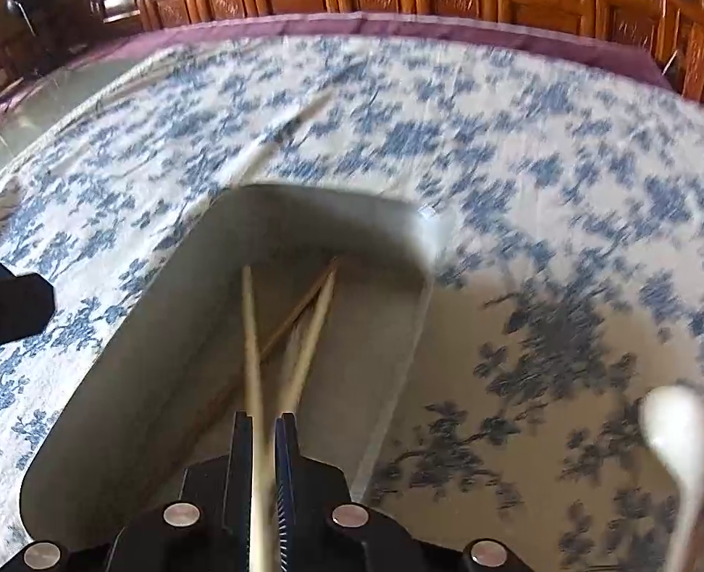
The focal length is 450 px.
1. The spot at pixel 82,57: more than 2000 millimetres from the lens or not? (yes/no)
No.
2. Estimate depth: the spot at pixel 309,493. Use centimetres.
Approx. 8.7 centimetres.
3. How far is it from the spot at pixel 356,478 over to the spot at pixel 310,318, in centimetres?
Approx. 9.2 centimetres.
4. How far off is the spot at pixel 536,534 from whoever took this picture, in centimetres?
Approx. 15.9 centimetres.
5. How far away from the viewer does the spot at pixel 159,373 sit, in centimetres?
Approx. 20.6 centimetres.
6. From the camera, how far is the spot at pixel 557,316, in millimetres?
Approx. 235 millimetres.
